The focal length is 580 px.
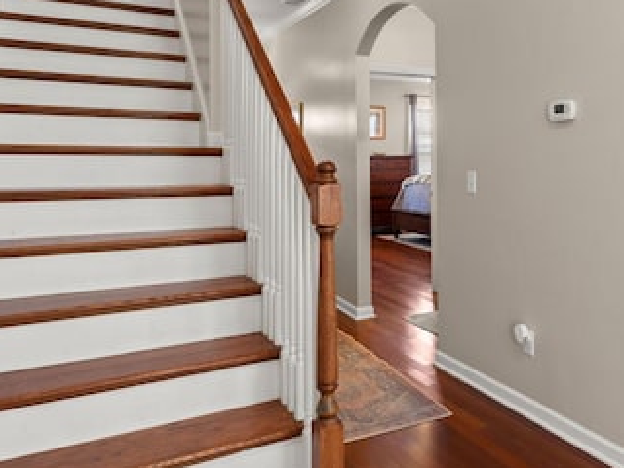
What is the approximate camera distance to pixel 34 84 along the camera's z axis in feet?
10.1

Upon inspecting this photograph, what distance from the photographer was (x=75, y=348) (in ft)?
7.20

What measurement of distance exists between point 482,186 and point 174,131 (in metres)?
1.64

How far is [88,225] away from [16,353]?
0.62 metres

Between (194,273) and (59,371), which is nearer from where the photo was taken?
(59,371)

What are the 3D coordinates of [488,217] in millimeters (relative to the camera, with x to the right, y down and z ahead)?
(961, -88, 3062)

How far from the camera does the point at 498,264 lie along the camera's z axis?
118 inches

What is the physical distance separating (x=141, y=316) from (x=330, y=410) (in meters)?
0.80

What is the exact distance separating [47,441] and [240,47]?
61.3 inches

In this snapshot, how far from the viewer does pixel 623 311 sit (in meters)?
2.22

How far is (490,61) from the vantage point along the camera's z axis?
2.92m

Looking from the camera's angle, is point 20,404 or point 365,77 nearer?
point 20,404

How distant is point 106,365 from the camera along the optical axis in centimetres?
214

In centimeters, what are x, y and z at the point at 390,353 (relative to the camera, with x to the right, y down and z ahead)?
(53, 77, 385)

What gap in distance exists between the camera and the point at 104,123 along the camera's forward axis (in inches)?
118

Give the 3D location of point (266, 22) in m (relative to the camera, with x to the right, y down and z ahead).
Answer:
(-0.45, -2.21, 6.11)

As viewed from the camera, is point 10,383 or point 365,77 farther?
point 365,77

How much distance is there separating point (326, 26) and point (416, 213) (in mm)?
3734

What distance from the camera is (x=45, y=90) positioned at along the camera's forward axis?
3.09 meters

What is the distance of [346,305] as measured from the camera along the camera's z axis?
4.89 meters

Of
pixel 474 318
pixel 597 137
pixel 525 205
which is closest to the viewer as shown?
pixel 597 137

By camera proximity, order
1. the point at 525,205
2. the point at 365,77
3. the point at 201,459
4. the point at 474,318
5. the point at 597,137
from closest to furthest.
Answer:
the point at 201,459
the point at 597,137
the point at 525,205
the point at 474,318
the point at 365,77

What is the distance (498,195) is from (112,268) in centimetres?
182
